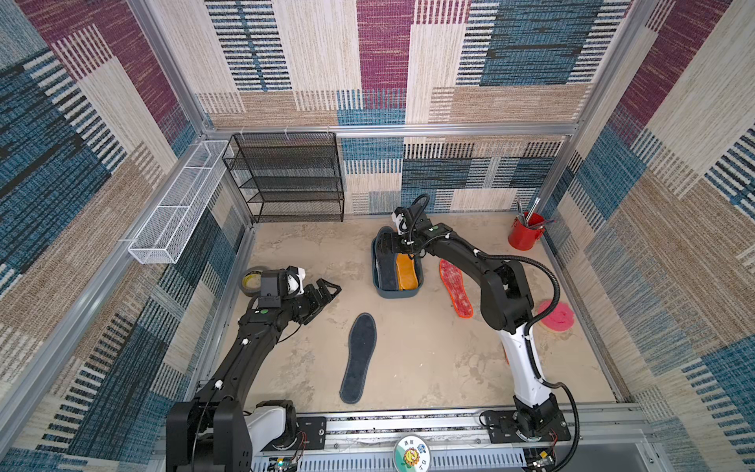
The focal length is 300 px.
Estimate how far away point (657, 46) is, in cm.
70.6
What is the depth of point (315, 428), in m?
0.75
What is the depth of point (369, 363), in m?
0.86
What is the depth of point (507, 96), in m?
0.90
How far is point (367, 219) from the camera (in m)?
1.25
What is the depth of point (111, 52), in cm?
63.5
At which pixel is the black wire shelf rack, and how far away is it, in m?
(280, 174), 1.105 m
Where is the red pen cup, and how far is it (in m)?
(525, 231), 1.050 m
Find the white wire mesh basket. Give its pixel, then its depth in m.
(166, 232), 0.730 m
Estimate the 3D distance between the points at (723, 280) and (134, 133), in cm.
128.2
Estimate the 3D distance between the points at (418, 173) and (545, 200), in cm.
52.6
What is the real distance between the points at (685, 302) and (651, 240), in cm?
15.6
